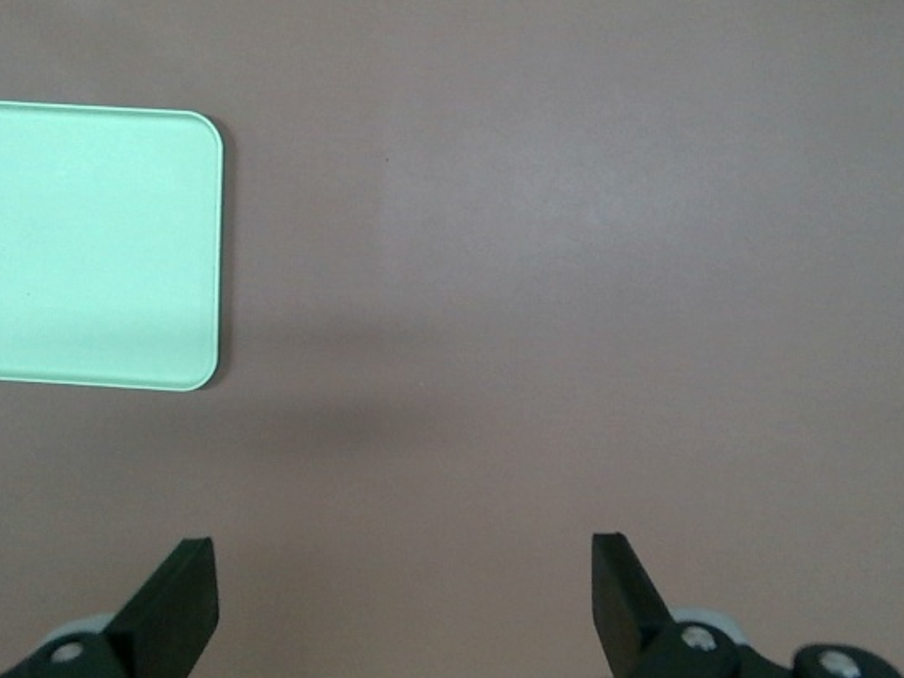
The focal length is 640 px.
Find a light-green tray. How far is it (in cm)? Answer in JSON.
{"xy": [66, 219], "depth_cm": 60.9}
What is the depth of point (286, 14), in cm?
58.9
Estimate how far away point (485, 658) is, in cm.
64.4
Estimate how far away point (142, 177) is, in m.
0.604
